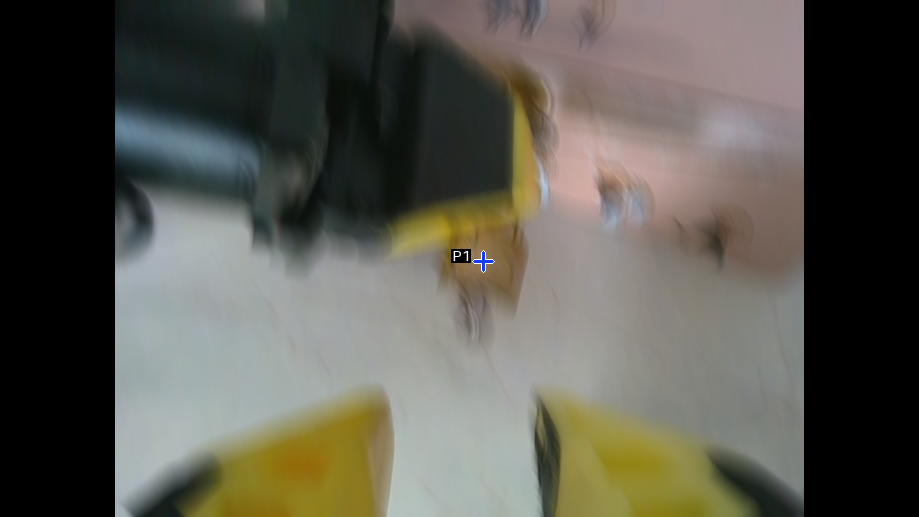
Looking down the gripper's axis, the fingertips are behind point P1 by 7 cm.
